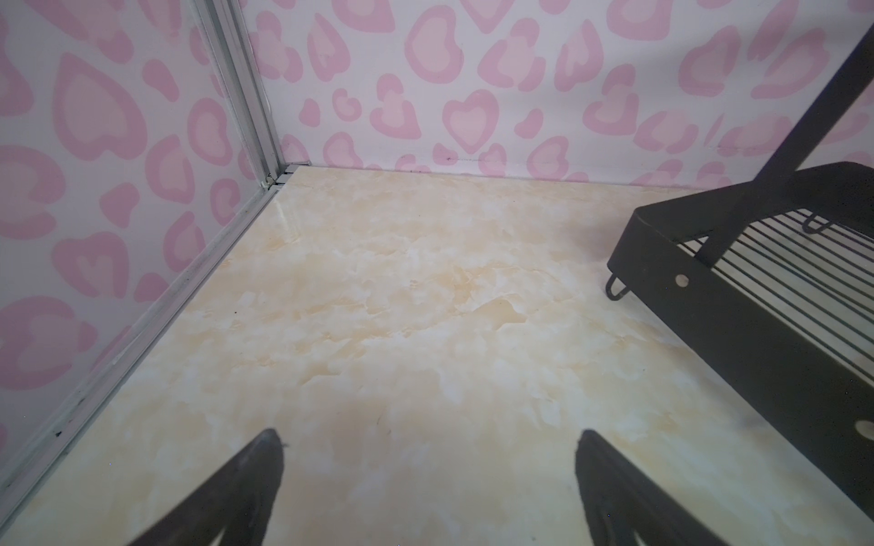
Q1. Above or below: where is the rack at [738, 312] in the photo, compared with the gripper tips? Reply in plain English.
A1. In the photo, the rack at [738, 312] is above the gripper tips.

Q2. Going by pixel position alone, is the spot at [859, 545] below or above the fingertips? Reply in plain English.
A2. In the photo, the spot at [859, 545] is below the fingertips.

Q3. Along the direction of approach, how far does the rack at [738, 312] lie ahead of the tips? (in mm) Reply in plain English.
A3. The gripper's remaining advance to be level with the rack at [738, 312] is 89 mm.

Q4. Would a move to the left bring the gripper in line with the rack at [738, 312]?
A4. No.

